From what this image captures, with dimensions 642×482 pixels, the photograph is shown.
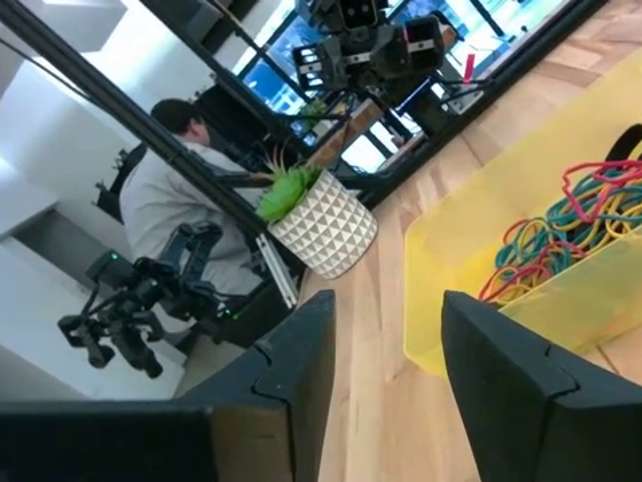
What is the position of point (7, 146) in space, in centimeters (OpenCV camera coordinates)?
(-267.0, -80.7, 390.7)

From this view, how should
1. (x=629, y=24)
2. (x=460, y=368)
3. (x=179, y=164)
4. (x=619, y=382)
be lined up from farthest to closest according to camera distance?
(x=179, y=164)
(x=629, y=24)
(x=460, y=368)
(x=619, y=382)

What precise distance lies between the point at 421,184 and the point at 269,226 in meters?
0.245

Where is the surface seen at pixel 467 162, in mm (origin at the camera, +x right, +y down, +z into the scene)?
(205, -110, 596)

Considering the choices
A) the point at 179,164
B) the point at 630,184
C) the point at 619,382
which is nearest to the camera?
the point at 619,382

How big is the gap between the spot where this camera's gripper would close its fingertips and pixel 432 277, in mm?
295

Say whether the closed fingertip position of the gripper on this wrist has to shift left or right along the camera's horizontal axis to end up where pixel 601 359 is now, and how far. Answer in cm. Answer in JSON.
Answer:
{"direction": "right", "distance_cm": 14.9}

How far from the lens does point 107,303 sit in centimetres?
70.8

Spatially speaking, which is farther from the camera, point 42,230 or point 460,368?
point 42,230

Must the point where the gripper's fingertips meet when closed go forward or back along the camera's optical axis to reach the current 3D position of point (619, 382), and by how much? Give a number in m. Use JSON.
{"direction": "back", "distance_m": 0.047}

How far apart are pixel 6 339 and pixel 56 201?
144.1cm

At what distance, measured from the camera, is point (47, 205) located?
407.0cm

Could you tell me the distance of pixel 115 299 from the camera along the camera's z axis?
71.2cm

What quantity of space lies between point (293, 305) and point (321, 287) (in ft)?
0.222

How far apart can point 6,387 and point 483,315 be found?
3.934 m

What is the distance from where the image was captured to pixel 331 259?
2.157 ft

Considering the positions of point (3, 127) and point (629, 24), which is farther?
point (3, 127)

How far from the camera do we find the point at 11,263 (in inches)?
139.58

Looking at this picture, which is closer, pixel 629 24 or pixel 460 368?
pixel 460 368

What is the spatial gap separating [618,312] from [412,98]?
1.743 ft

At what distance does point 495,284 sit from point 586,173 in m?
0.128

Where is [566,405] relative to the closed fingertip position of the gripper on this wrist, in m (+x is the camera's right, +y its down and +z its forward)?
(0.014, 0.004, -0.051)

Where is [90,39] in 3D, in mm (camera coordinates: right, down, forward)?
(-1960, -1719, 3847)

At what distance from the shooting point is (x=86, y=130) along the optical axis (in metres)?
3.861

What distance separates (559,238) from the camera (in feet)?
1.054

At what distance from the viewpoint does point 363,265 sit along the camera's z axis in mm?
632

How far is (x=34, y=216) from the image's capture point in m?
3.956
